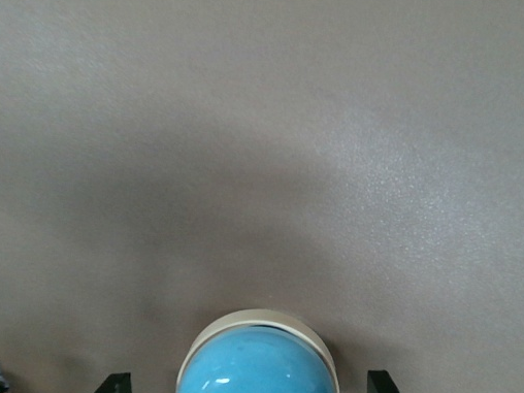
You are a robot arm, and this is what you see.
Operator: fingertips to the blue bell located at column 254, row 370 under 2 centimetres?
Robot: Nope
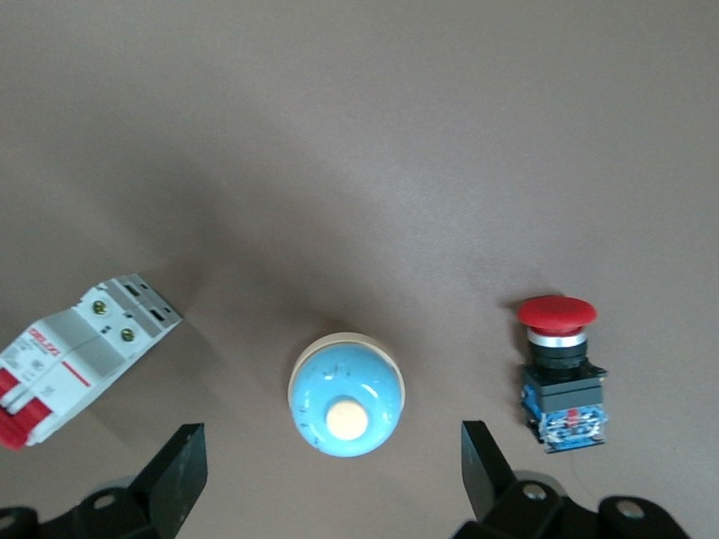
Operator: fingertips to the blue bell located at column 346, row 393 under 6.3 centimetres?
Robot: Yep
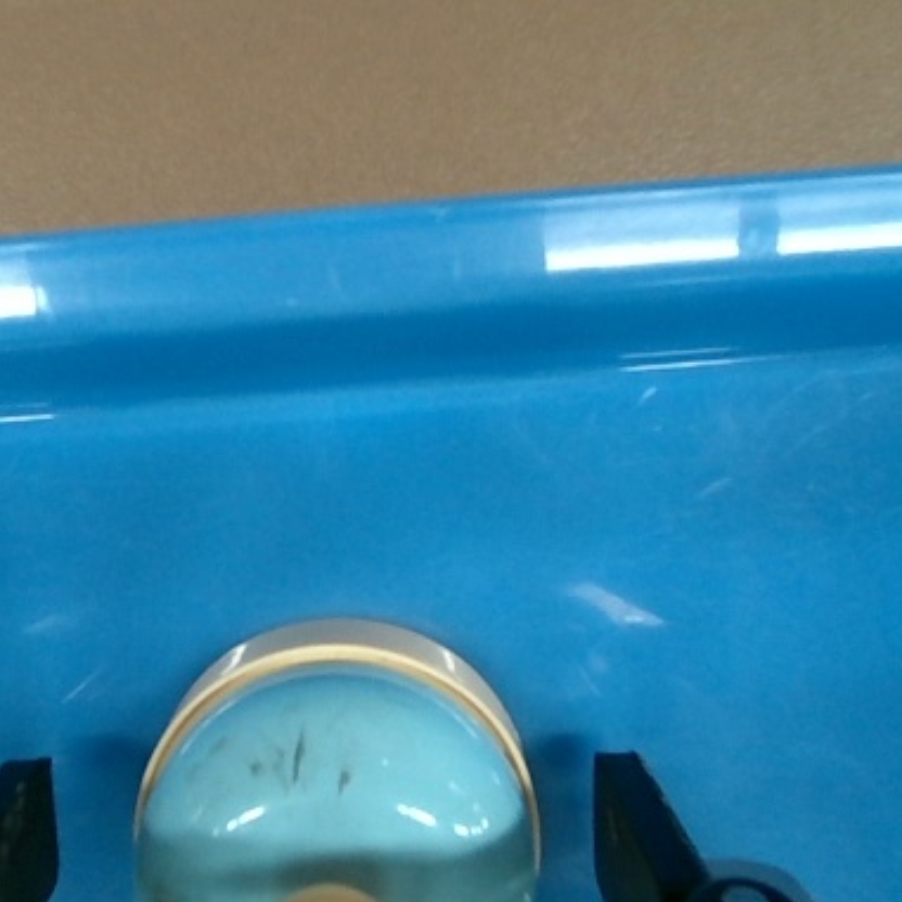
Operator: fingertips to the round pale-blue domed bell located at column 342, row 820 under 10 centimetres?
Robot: Yep
